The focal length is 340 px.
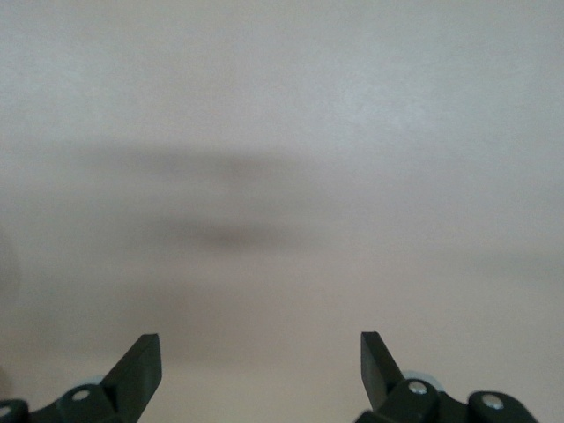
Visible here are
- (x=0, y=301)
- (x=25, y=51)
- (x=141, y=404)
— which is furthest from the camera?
(x=0, y=301)

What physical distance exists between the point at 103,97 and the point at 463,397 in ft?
2.05

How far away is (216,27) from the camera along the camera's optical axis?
36.7cm

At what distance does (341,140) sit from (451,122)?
0.13 m

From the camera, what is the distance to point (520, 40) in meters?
0.37

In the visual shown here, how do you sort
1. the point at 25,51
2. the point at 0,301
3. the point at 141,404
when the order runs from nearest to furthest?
1. the point at 141,404
2. the point at 25,51
3. the point at 0,301

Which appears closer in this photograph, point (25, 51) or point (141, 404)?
point (141, 404)

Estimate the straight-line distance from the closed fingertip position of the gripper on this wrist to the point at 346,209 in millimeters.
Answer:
275

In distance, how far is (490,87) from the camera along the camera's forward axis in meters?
0.38

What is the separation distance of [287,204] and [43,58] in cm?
32.3

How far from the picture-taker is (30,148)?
40.6 centimetres

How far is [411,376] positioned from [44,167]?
54.4 cm

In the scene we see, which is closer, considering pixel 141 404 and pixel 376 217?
pixel 141 404

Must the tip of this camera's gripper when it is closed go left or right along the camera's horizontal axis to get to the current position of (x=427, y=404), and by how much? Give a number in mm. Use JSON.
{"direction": "right", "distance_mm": 52}

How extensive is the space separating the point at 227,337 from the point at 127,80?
0.35 meters

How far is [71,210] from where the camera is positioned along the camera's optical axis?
42.5 centimetres

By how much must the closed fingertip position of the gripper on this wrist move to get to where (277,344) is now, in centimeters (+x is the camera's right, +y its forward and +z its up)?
(0.1, 30.2, -12.0)

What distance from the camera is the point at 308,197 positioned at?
0.41m

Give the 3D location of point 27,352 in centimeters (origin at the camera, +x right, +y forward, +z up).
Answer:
(-36.3, 47.9, -19.9)

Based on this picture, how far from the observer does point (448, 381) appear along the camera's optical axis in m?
0.48

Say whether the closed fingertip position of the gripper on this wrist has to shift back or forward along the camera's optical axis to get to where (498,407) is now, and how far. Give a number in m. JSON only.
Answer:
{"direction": "back", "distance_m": 0.072}

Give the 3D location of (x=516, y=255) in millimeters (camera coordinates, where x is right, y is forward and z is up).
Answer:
(297, 432, -54)

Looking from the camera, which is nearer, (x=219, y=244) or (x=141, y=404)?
(x=141, y=404)

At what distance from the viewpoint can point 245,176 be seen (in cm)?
40.8

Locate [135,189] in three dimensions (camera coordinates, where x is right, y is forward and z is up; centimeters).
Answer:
(-18.3, 41.7, 2.9)

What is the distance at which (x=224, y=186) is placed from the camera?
41.3 cm

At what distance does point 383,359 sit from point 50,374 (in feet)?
1.81
